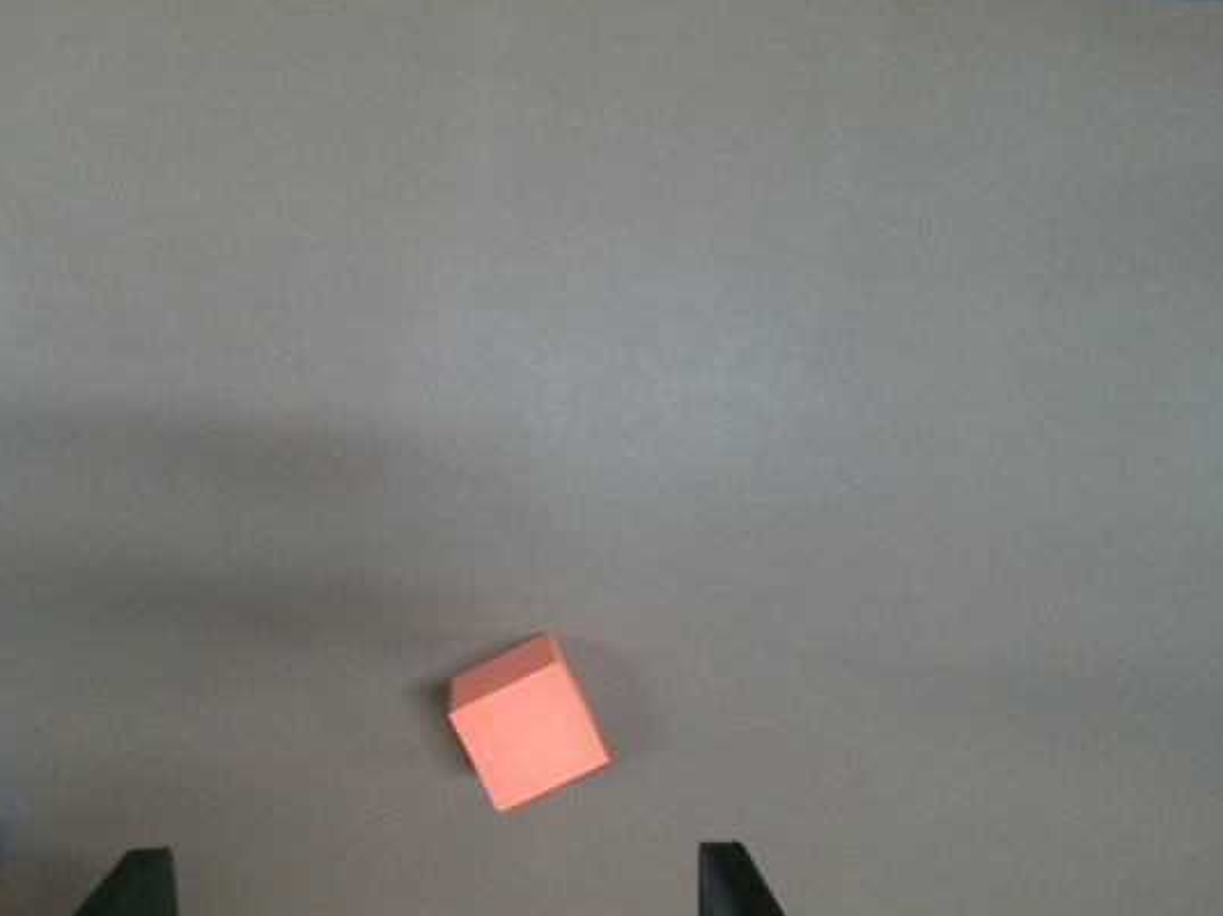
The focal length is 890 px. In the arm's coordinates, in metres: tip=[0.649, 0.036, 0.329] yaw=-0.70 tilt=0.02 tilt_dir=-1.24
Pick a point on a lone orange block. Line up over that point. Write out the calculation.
Lone orange block: at (528, 722)
Going straight down, the gripper lands at: (463, 566)
Gap right in the picture ~ 0.032 m
Gap up in the picture ~ -0.071 m
Picture right, in the arm's axes = (cos(yaw), sin(yaw)) = (cos(-0.70), sin(-0.70)) = (0.765, -0.644)
Picture up, in the arm's axes = (-sin(yaw), cos(yaw)) = (0.644, 0.765)
Move = gap right * picture right + gap up * picture up = 0.032 * (0.765, -0.644) + (-0.071) * (0.644, 0.765) = (-0.021, -0.075) m
New position = tip + move = (0.649, 0.036) + (-0.021, -0.075) = (0.628, -0.039) m
Length of the move = sqrt((-0.021)**2 + (-0.075)**2) = 0.078 m
Lined up before moving (within 0.02 m)? 0.078 >= 0.02, so no
